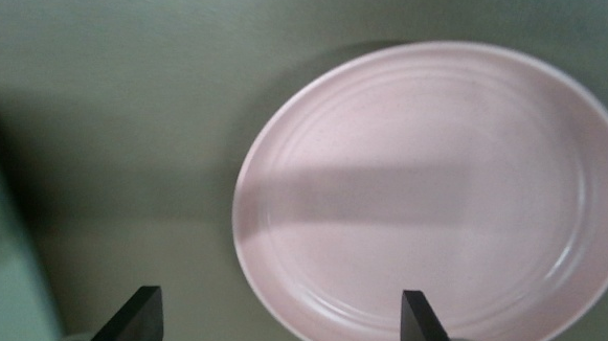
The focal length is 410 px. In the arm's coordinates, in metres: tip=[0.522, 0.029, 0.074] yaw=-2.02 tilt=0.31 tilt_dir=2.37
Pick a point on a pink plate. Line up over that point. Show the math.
Pink plate: at (456, 172)
Where the gripper would land: (302, 217)
Gap right in the image ~ 0.083 m
Gap up in the image ~ 0.030 m
Image right, in the arm's axes = (cos(yaw), sin(yaw)) = (cos(-2.02), sin(-2.02)) = (-0.434, -0.901)
Image up, in the arm's axes = (-sin(yaw), cos(yaw)) = (0.901, -0.434)
Move = gap right * image right + gap up * image up = 0.083 * (-0.434, -0.901) + 0.030 * (0.901, -0.434) = (-0.009, -0.088) m
Target = tip + move = (0.522, 0.029) + (-0.009, -0.088) = (0.513, -0.059) m
Distance to move = sqrt((-0.009)**2 + (-0.088)**2) = 0.088 m
Lined up before the move (within 0.02 m)? 0.088 >= 0.02, so no
